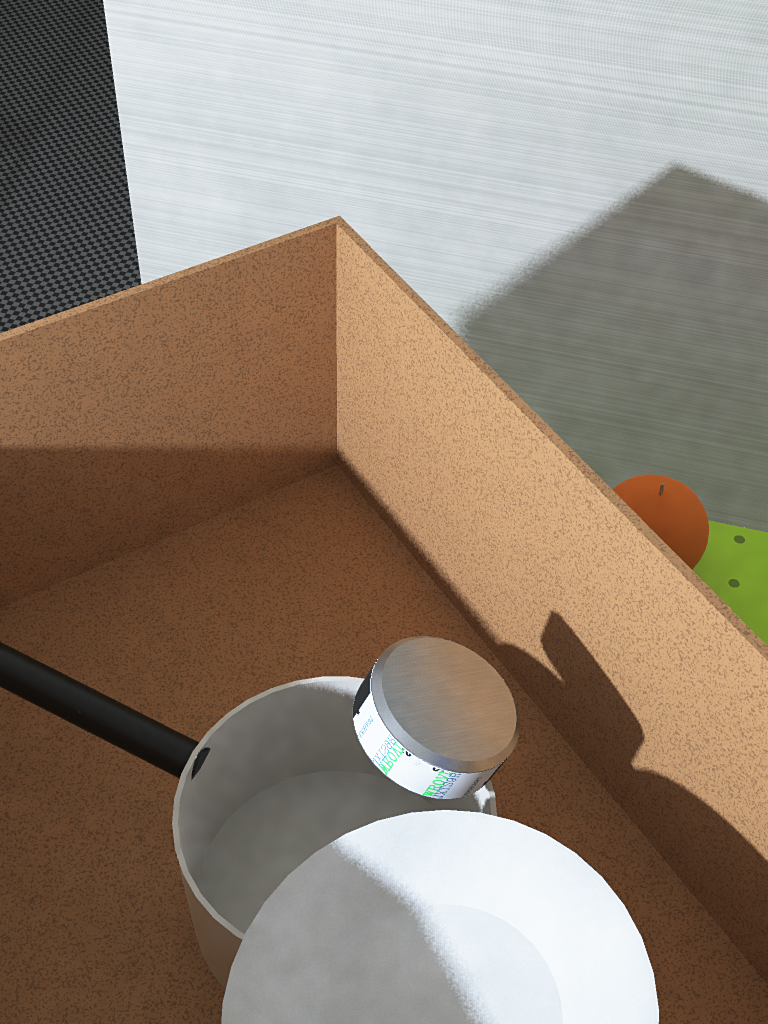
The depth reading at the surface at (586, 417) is 1.382 m.
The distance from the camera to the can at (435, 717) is 0.704 m.
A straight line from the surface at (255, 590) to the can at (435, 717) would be 0.268 m long.
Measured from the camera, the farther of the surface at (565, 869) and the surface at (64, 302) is the surface at (64, 302).
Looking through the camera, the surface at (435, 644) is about 0.738 m away.
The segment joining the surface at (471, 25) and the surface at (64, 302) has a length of 1.662 m.
